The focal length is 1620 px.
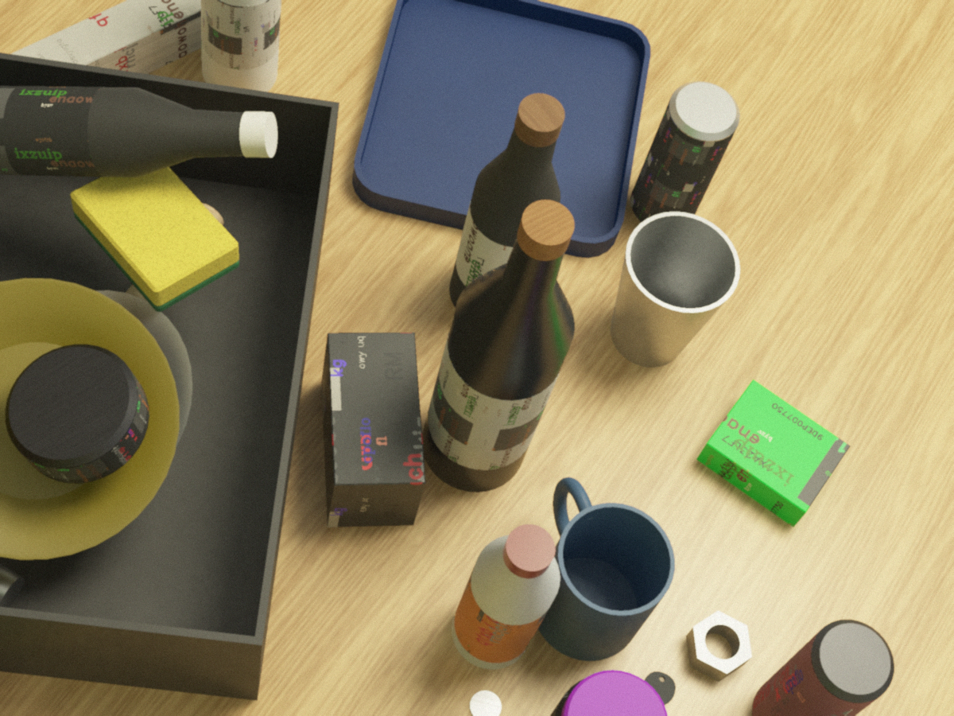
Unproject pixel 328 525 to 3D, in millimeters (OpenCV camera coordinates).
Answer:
(-103, 116, 1123)

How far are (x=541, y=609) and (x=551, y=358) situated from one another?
0.156 m

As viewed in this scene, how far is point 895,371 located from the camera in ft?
4.108

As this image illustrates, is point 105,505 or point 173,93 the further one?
point 173,93

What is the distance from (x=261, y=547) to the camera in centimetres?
111.0

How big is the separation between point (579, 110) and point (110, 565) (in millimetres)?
529

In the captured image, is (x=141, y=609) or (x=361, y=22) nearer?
(x=141, y=609)

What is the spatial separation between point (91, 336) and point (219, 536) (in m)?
0.164

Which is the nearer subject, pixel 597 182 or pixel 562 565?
pixel 562 565

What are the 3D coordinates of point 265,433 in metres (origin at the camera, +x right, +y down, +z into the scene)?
(-0.150, 0.053, 1.150)

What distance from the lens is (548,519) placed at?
1.153 m

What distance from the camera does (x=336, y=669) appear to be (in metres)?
1.081

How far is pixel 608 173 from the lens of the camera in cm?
129.6

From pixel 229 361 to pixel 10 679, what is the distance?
0.883 ft

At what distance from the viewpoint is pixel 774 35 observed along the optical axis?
1392 millimetres

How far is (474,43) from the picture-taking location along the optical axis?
1.338 m

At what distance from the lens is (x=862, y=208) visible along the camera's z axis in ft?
4.330
